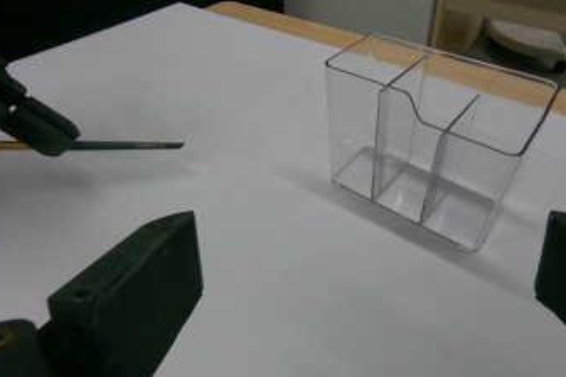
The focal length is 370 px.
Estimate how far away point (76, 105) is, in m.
0.393
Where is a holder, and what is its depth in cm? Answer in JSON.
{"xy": [438, 113], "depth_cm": 26.3}
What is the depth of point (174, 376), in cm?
19.7
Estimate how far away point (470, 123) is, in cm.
24.7
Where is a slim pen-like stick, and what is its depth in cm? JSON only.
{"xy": [83, 145], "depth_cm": 29.1}
